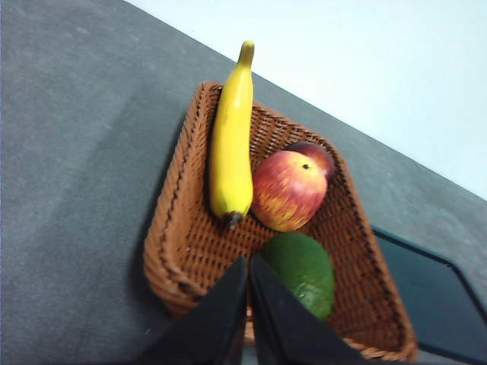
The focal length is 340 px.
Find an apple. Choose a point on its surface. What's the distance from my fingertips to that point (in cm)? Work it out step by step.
Where the fingertips would meet: pixel (252, 265), depth ≈ 12.3 cm
Apple: pixel (288, 191), depth ≈ 30.0 cm
Forward = object depth - fingertip depth = 30.0 - 12.3 = 17.7 cm
Right of the fingertips ≈ 3.3 cm
Down from the fingertips ≈ -2.2 cm
Distance = √(forward² + right² + down²) = √(17.7² + 3.3² + (-2.2)²) = 18.1 cm
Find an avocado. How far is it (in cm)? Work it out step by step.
Location: (303, 269)
Edges: (278, 235), (332, 300)
Apparent size = √((332 - 278)² + (300 - 235)²) = 85 px
True size ≈ 6.0 cm
Depth = focal length · true size / apparent size = 340 · 6.0 / 85 = 24.0 cm
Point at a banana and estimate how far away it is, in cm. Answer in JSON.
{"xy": [232, 145], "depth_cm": 32.2}
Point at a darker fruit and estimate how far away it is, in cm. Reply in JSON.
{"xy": [316, 152], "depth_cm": 36.4}
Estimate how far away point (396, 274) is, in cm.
41.2
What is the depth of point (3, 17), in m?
0.382
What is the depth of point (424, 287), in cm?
42.5
